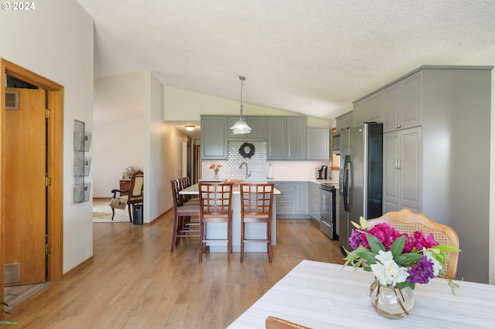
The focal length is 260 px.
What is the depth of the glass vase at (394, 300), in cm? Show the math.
Edges: (370, 300), (414, 300)
Real span ~ 14.9 cm
Span in the image = 414 - 370 = 44 px
Distance from the camera = focal length * real span / span in the image = 260 * 14.9 / 44 = 88.0 cm
